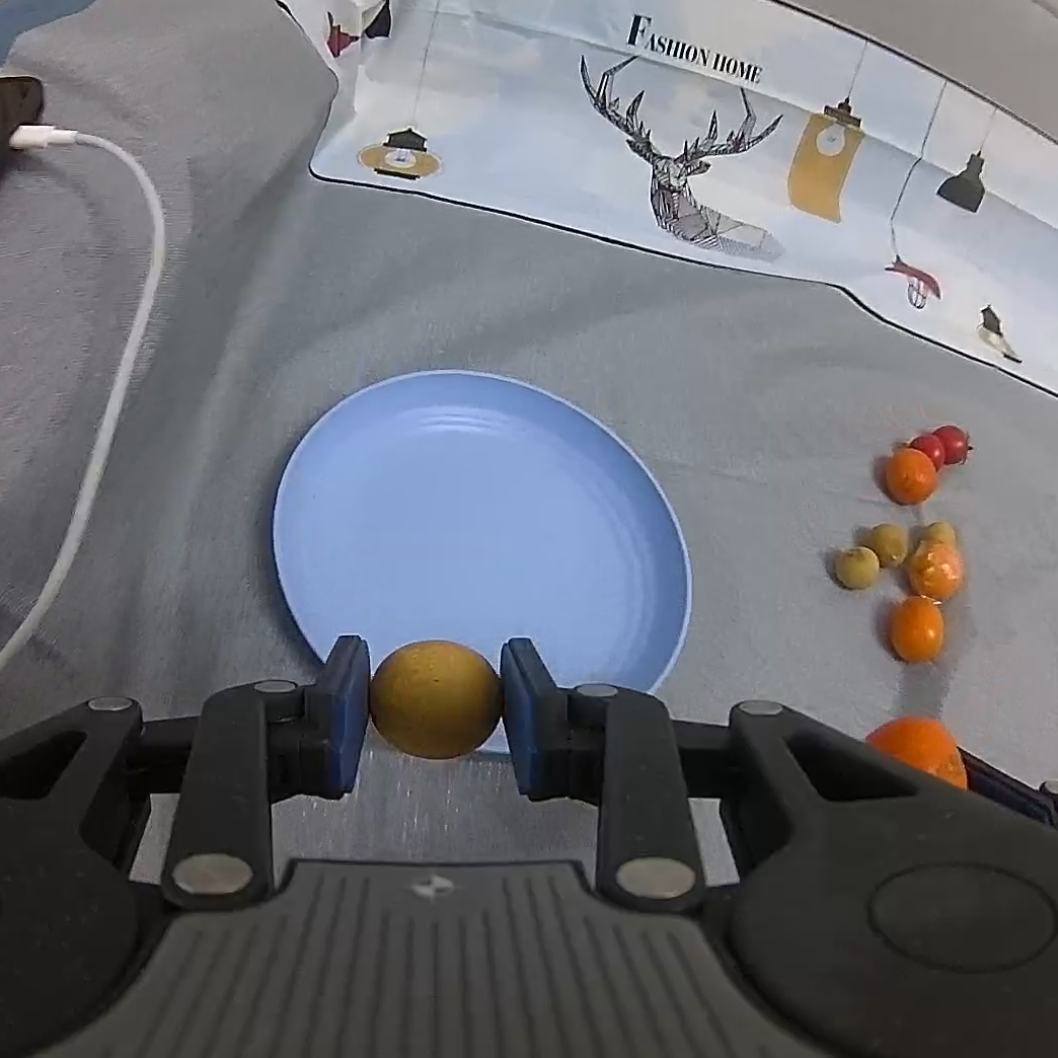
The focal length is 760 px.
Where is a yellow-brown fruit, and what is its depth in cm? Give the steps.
Position in the image: (435, 697)
Endpoints: (436, 640), (436, 759)
Apparent span = 759 − 640 = 119 px
Real span ≈ 2.2 cm
Depth = focal length × real span / apparent span = 760 × 2.2 / 119 = 14.1 cm
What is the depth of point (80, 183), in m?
0.23
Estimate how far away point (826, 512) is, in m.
0.42
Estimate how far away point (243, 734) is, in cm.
8.7
